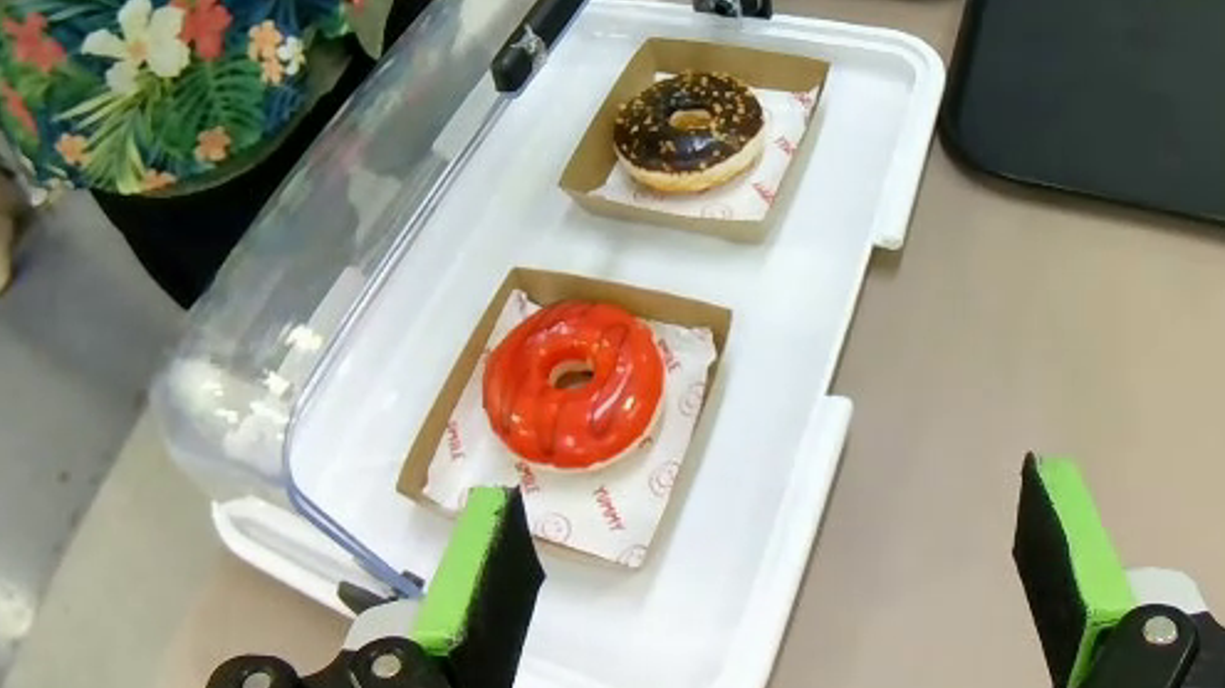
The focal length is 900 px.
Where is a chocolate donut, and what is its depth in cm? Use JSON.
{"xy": [691, 129], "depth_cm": 54.4}
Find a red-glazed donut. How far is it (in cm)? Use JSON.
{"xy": [582, 426], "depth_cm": 41.5}
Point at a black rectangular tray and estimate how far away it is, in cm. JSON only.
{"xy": [1127, 60], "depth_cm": 58.7}
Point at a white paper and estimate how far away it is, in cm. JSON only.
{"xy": [602, 513], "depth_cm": 41.9}
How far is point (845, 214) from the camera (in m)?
0.523
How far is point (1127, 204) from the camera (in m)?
0.501
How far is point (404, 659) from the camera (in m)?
0.096
